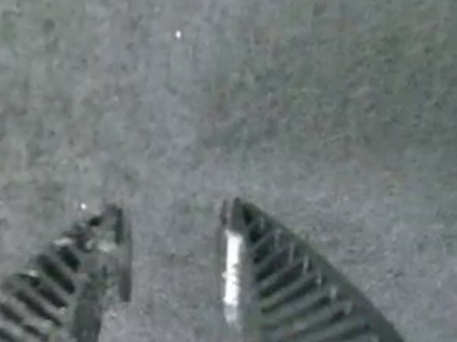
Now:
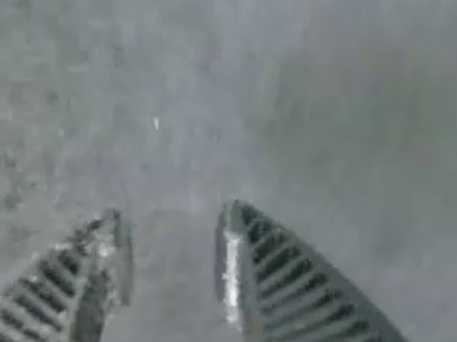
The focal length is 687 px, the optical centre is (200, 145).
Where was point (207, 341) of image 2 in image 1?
hidden
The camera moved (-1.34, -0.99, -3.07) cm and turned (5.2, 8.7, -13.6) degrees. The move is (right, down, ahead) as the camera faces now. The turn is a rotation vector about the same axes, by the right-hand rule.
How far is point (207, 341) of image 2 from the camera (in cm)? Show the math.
Match in image 1: hidden, so can't triangulate
Estimated depth ≈ 17.9 cm
